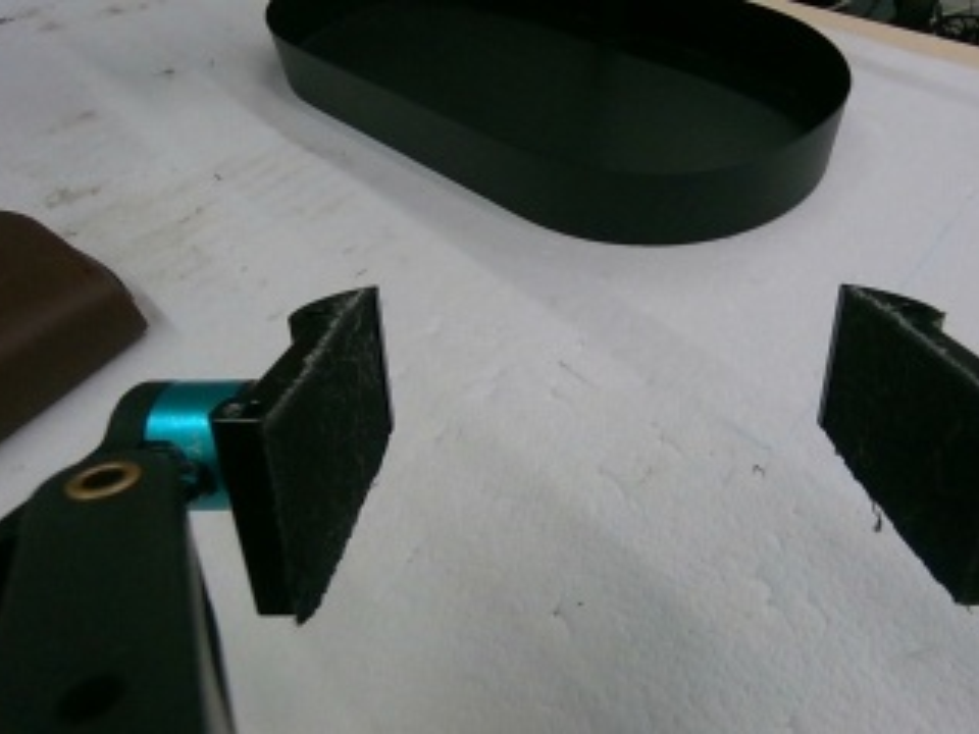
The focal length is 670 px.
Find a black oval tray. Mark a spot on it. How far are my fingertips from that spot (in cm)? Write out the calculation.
Where the fingertips would meet: pixel (605, 405), depth ≈ 11.2 cm
Black oval tray: pixel (631, 114), depth ≈ 29.7 cm
Ahead = object depth - fingertip depth = 29.7 - 11.2 = 18.5 cm
Right of the fingertips ≈ 2.6 cm
Down from the fingertips ≈ -11.9 cm
Total distance = sqrt(ahead^2 + right^2 + down^2) = sqrt(18.5^2 + 2.6^2 + (-11.9)^2) = 22.1 cm
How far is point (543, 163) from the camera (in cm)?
22.4
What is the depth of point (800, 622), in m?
0.145
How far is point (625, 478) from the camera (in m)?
0.172
